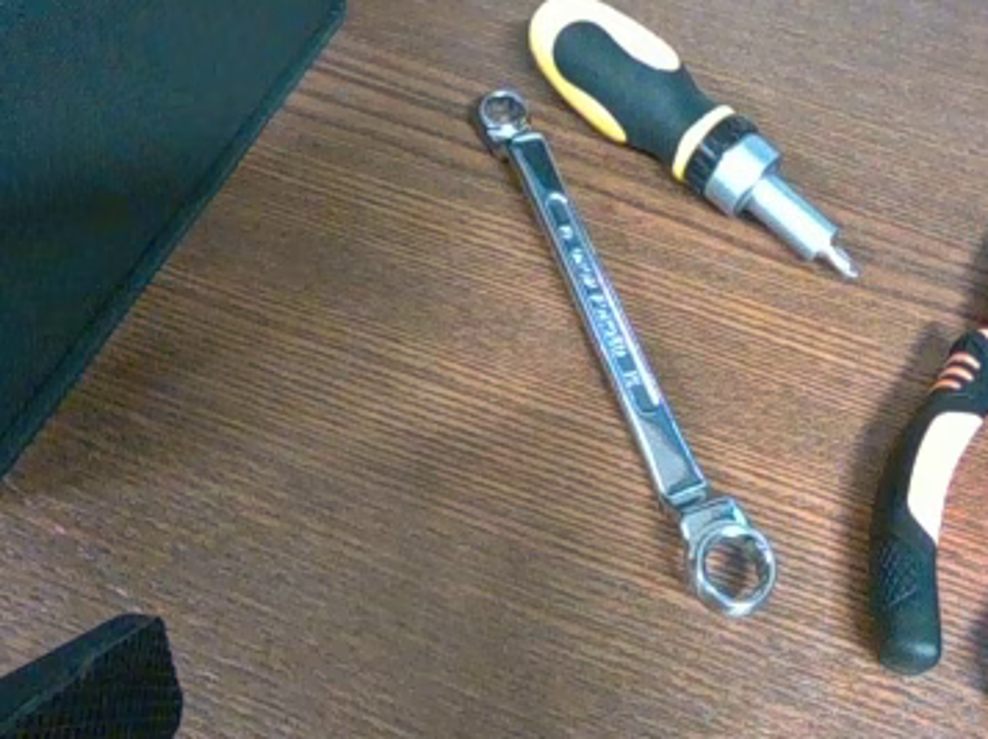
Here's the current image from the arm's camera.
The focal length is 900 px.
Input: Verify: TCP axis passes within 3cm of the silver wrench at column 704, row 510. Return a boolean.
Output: false
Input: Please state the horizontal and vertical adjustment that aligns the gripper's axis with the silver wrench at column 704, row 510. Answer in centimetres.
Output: right by 2.2cm, down by 5.0cm
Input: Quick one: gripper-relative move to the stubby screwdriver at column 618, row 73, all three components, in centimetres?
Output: right by 0.2cm, up by 3.4cm, forward by 18.8cm
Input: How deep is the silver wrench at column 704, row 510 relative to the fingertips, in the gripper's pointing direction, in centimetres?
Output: ~9.9cm
